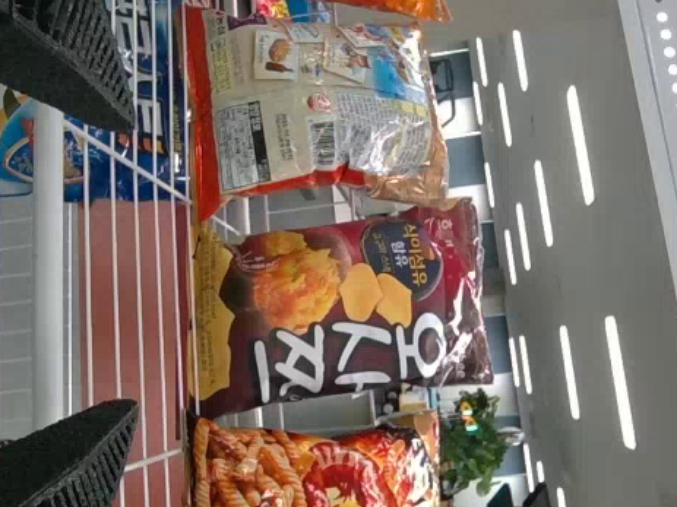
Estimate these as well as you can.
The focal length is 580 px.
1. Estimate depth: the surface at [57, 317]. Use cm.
25.0 cm
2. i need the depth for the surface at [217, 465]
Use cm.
34.1 cm
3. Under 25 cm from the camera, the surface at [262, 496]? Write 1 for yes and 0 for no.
0
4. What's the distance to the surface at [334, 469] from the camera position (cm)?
36.4 cm
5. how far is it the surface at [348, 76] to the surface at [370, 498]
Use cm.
29.3 cm
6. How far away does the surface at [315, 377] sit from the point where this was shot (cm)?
39.0 cm
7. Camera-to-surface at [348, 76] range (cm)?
41.8 cm
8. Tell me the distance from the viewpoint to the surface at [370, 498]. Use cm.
37.3 cm
